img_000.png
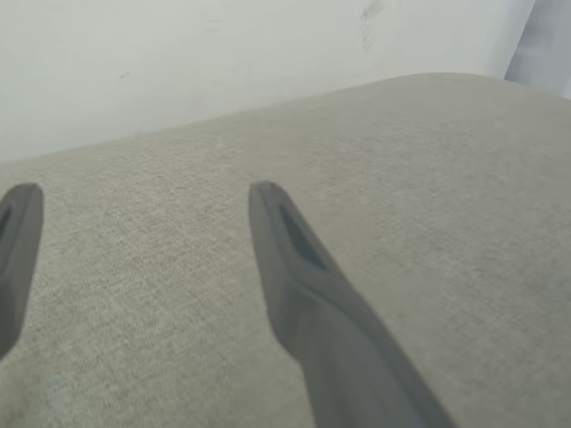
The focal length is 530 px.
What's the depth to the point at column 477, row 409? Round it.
17 centimetres, roughly.
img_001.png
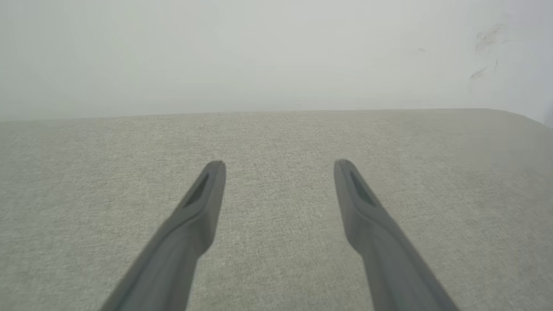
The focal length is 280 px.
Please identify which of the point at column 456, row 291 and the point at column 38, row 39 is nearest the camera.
That's the point at column 456, row 291.
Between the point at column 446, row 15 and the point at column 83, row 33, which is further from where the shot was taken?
That's the point at column 446, row 15.
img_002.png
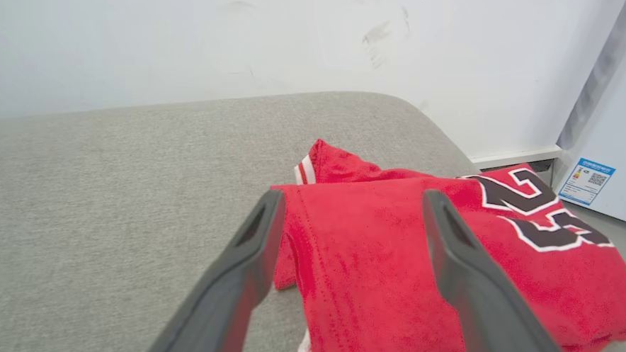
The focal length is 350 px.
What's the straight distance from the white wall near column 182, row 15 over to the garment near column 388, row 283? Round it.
Best guess: 48 centimetres.
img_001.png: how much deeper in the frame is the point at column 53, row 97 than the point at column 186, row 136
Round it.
Close to 15 centimetres.
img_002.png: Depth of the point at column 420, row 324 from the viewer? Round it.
Depth: 15 centimetres.
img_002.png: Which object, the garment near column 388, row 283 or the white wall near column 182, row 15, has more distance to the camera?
I think the white wall.
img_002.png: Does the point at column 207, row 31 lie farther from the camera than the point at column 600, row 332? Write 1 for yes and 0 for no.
1
